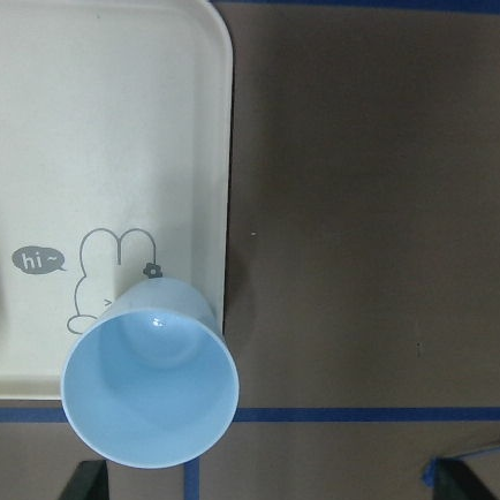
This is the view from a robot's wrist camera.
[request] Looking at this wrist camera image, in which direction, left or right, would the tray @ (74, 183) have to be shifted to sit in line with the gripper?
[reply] Right
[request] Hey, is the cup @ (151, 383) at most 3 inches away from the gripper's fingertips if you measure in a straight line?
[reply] No
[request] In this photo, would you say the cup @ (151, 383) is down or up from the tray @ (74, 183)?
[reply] Down
